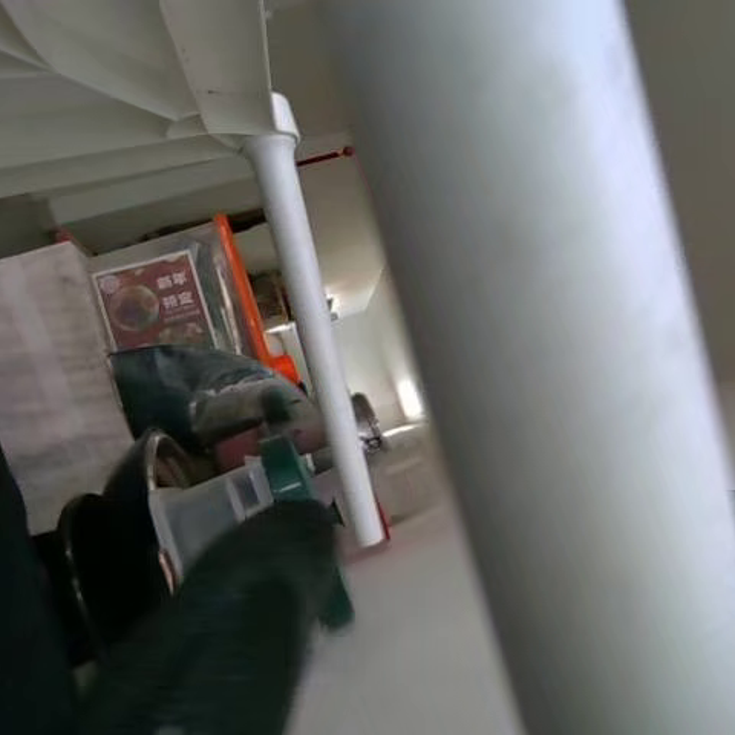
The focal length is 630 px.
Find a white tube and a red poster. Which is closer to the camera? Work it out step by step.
White tube: pixel (509, 152), depth ≈ 6.9 cm
Red poster: pixel (152, 299), depth ≈ 118.0 cm
Compare the depths: 6.9 < 118.0
Closer: white tube
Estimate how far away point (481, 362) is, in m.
0.07
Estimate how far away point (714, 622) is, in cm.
6.8
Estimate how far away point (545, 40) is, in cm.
7.0
